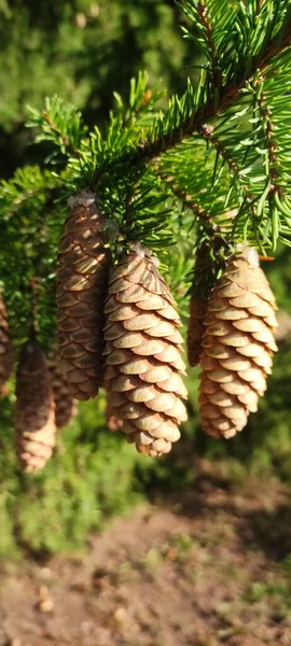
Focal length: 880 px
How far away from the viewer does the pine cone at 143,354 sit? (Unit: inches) The depth is 13.6in.
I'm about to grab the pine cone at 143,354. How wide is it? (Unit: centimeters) About 2.9cm, judging by the image.
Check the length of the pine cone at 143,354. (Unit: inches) 3.3in or so.
